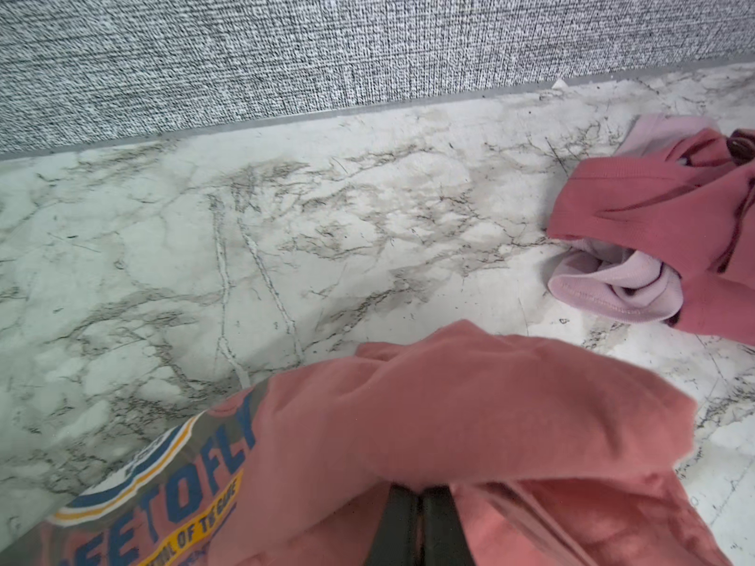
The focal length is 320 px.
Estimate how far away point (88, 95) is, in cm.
34.3
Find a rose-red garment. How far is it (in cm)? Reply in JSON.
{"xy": [744, 217], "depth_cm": 23.6}
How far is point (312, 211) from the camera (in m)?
0.33
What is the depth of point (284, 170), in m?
0.35
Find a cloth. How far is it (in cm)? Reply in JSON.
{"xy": [609, 279], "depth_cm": 26.3}
